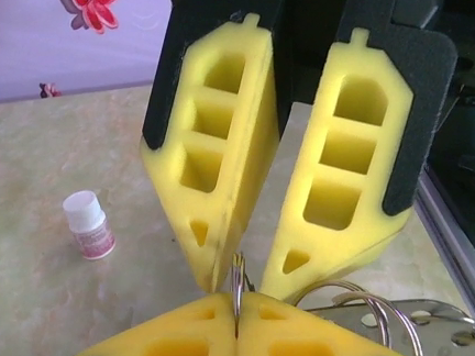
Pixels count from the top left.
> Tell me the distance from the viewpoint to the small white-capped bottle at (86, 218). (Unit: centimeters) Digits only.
32.7
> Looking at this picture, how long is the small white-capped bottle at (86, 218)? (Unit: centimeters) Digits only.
5.6
